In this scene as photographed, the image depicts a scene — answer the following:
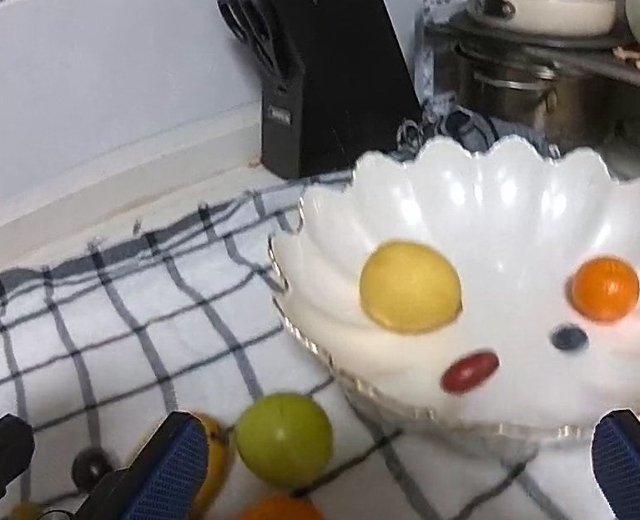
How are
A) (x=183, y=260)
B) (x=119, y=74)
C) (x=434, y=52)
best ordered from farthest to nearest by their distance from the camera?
1. (x=434, y=52)
2. (x=119, y=74)
3. (x=183, y=260)

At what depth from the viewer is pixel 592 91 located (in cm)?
47.5

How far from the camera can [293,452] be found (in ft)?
0.747

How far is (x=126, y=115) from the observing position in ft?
1.624

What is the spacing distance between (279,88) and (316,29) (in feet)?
0.254

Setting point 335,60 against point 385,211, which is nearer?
point 385,211

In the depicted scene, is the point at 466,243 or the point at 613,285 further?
the point at 466,243

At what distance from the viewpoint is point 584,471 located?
22.5 centimetres

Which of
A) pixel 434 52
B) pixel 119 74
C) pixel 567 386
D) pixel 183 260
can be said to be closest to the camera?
pixel 567 386

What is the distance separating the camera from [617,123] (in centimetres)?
47.3

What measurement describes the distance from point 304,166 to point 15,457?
400 millimetres

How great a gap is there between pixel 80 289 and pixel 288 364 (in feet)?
0.687

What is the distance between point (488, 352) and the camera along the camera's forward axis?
0.273 meters

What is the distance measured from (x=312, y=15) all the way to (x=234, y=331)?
0.276 m

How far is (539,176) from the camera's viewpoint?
38.1 cm

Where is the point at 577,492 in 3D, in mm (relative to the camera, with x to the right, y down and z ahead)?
(125, 118, 216)

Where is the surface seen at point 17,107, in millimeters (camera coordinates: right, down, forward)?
(-301, -147, 427)

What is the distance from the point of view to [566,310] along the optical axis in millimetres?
314

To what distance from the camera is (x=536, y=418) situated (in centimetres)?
25.0

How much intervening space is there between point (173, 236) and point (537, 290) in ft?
1.019

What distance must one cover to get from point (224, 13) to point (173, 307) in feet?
0.906

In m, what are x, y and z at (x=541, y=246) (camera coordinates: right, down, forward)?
(0.169, -0.011, 0.370)

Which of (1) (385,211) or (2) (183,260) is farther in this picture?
(2) (183,260)
